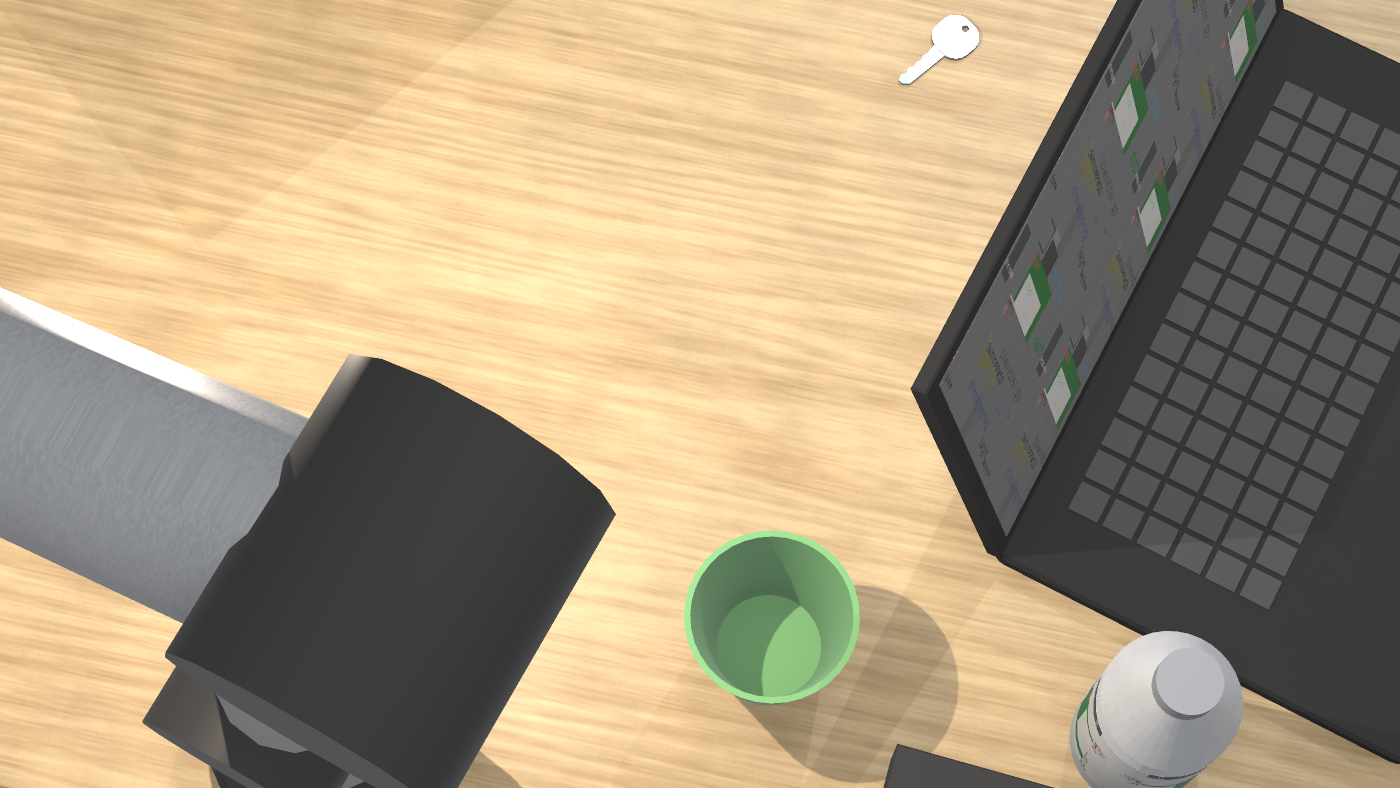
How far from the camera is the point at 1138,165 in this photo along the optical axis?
134.2 cm

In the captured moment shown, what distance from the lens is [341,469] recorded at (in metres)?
0.755

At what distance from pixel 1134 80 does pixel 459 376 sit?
14.95 inches

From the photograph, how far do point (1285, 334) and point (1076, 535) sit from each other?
153 mm

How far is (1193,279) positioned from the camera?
1421 millimetres

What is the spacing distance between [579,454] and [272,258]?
19.4cm

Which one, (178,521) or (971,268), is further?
(971,268)

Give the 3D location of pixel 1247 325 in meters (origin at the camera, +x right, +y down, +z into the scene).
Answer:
(0.282, -0.035, 1.414)

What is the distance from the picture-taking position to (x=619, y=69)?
4.818ft

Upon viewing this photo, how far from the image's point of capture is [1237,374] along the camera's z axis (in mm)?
1406

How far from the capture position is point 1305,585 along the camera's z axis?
1.376 meters

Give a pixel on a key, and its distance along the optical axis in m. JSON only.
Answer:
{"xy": [945, 46], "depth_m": 1.468}

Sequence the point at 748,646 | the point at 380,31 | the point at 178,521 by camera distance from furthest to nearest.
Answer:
the point at 380,31
the point at 748,646
the point at 178,521

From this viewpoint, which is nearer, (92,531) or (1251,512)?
(92,531)

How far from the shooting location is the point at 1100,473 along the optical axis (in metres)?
1.392

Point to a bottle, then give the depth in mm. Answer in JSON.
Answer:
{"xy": [1157, 714], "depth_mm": 1227}

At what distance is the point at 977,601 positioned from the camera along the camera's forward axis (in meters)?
1.387

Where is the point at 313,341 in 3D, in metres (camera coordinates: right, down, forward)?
(-0.201, -0.027, 1.427)

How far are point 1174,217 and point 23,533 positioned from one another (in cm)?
77.5
